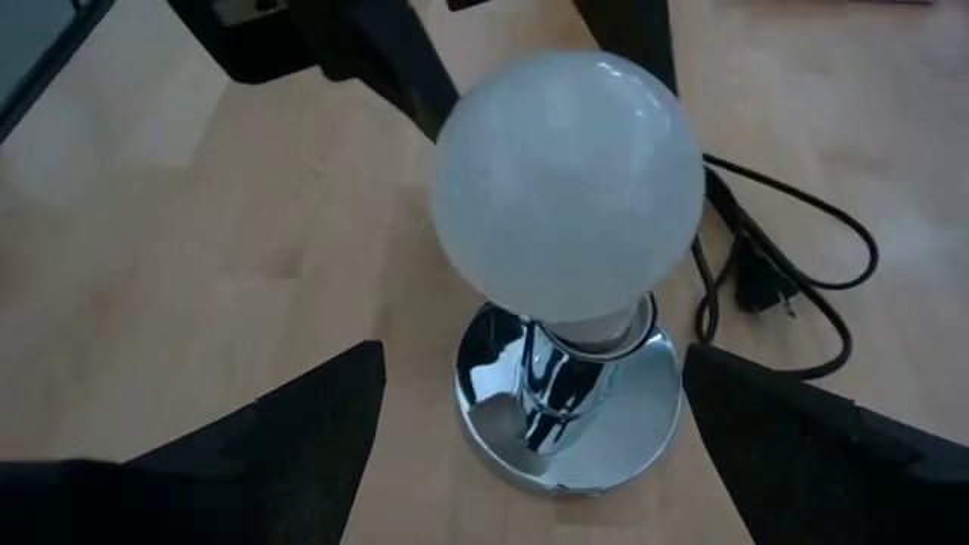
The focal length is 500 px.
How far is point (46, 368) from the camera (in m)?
0.223
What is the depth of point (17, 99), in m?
0.316
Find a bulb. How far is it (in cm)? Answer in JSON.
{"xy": [567, 194], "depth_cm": 8.8}
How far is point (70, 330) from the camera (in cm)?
23.3
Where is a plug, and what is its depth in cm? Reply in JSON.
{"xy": [765, 286], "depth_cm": 24.1}
